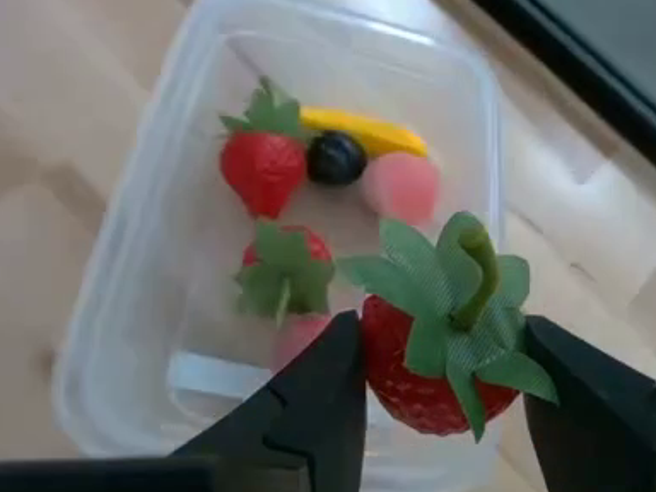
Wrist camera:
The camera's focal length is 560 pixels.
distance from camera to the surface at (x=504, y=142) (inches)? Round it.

Approximately 11 in.

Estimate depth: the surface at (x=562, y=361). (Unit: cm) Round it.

Estimated at 8 cm.

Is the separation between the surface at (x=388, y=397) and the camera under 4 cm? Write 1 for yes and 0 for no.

0

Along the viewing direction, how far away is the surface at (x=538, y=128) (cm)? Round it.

I'd say 28 cm.

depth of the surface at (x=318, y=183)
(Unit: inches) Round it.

It's 9 in away.

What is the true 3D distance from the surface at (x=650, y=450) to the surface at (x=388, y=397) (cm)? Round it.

Somewhere around 5 cm.

